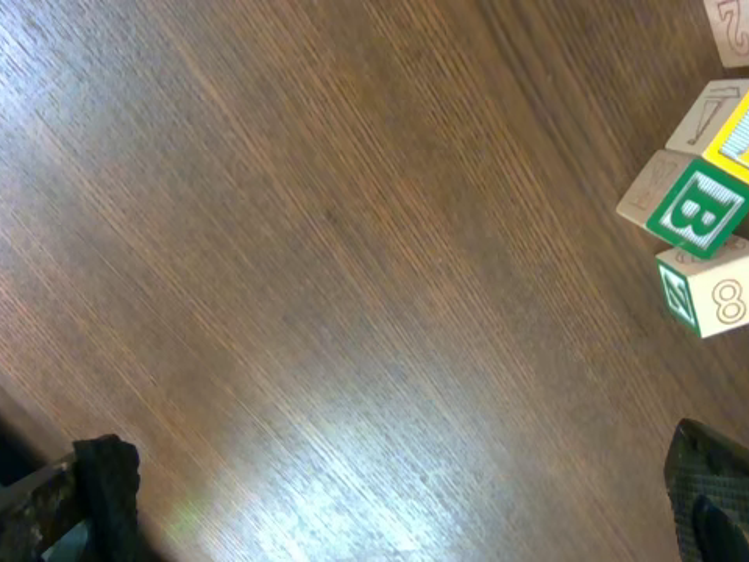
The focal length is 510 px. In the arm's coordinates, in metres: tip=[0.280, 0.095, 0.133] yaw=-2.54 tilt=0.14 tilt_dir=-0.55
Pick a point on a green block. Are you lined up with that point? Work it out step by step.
Green block: pixel (709, 200)
Where the gripper would land: (402, 254)
Error right in the image ≈ 0.114 m
Error up in the image ≈ 0.032 m
Image right, in the arm's axes = (cos(yaw), sin(yaw)) = (cos(-2.54), sin(-2.54)) = (-0.824, -0.566)
Image up, in the arm's axes = (-sin(yaw), cos(yaw)) = (0.566, -0.824)
Move = error right × image right + error up × image up = 0.114 × (-0.824, -0.566) + 0.032 × (0.566, -0.824) = (-0.076, -0.091) m
Target = tip + move = (0.280, 0.095) + (-0.076, -0.091) = (0.204, 0.004) m
Distance to move = √((-0.076)² + (-0.091)²) = 0.119 m
Lined up (within 0.02 m)? 0.119 ≥ 0.02, so no
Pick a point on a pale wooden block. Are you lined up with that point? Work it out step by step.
Pale wooden block: pixel (720, 289)
Where the gripper would land: (402, 254)
Error right in the image ≈ 0.126 m
Error up in the image ≈ -0.003 m
Image right, in the arm's axes = (cos(yaw), sin(yaw)) = (cos(-2.54), sin(-2.54)) = (-0.824, -0.566)
Image up, in the arm's axes = (-sin(yaw), cos(yaw)) = (0.566, -0.824)
Move = error right × image right + error up × image up = 0.126 × (-0.824, -0.566) + (-0.003) × (0.566, -0.824) = (-0.106, -0.069) m
Target = tip + move = (0.280, 0.095) + (-0.106, -0.069) = (0.174, 0.026) m
Distance to move = √((-0.106)² + (-0.069)²) = 0.126 m
Lined up (within 0.02 m)? 0.126 ≥ 0.02, so no
